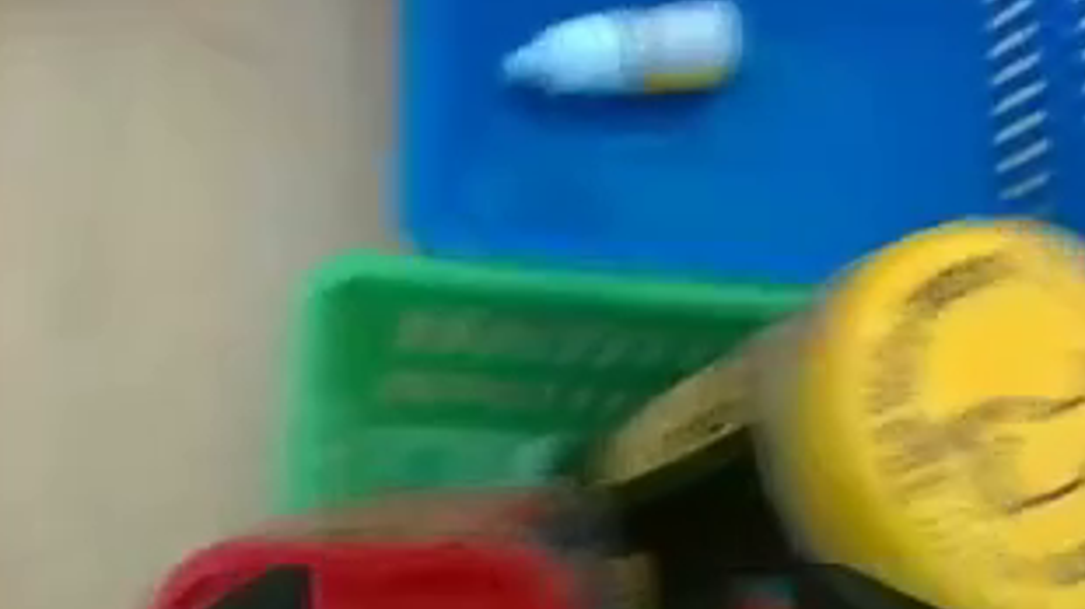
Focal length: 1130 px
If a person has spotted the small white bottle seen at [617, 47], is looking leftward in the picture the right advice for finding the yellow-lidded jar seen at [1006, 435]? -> No
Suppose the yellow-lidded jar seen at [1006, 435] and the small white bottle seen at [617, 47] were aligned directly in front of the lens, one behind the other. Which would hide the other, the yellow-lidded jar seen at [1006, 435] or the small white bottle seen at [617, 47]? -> The yellow-lidded jar
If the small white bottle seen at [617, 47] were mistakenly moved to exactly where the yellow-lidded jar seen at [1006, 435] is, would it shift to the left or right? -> Right
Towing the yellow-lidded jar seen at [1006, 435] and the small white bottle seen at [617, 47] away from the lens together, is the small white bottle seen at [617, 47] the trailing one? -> No
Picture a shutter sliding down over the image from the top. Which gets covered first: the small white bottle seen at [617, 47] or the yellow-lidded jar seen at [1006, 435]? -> The small white bottle
